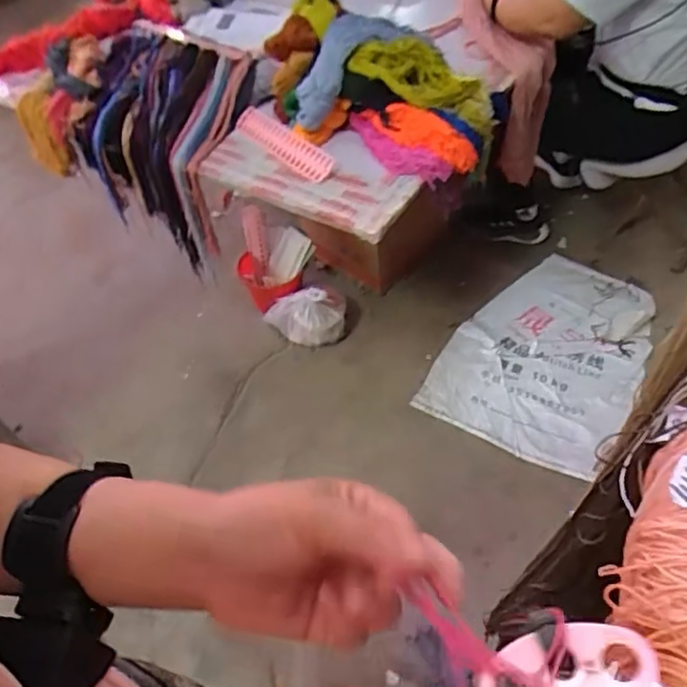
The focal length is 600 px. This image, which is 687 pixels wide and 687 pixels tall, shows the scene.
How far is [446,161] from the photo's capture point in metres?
1.205

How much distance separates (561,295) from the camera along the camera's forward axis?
67.65 inches

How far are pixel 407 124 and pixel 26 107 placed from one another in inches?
36.22

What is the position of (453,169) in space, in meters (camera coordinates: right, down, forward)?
(0.216, -0.342, 1.186)

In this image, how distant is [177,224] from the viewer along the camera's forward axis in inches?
54.62

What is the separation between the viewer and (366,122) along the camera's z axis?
123.4 cm

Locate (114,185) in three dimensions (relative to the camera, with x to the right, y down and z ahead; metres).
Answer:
(-0.529, -0.366, 1.399)

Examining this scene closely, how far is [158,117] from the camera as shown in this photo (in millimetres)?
1269

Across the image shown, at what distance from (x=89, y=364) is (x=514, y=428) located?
4.231 ft

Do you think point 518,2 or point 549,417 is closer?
point 518,2

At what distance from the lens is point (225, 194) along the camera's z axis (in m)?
2.021

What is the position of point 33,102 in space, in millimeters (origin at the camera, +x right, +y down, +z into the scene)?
(-728, -566, 1419)

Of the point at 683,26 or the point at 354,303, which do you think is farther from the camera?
the point at 354,303

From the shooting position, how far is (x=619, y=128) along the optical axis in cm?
147.9

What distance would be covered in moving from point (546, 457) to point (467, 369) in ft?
1.095

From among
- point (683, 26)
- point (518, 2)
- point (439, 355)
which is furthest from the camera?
point (439, 355)

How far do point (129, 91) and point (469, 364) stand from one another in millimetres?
1064

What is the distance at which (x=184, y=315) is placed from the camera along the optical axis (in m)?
1.861

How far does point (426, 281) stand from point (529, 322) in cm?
33.4

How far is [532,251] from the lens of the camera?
1940mm

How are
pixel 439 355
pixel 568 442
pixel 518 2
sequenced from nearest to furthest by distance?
pixel 518 2 → pixel 568 442 → pixel 439 355

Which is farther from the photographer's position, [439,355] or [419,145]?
[439,355]

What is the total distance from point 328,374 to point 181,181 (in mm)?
668
